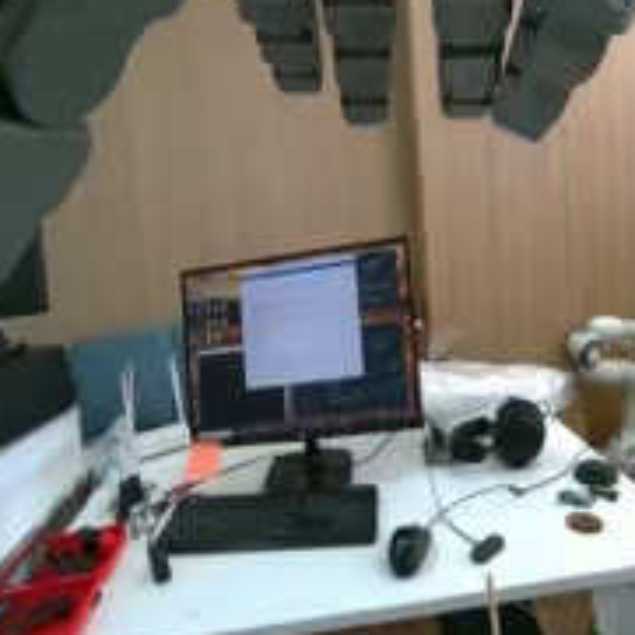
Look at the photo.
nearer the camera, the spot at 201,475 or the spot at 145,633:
the spot at 145,633
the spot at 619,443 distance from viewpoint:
2.43 meters
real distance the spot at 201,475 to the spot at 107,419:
1.59 meters
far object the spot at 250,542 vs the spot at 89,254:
the spot at 89,254
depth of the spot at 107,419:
2.44 meters
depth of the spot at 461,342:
2.54 meters
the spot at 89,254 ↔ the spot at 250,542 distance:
2.13 meters
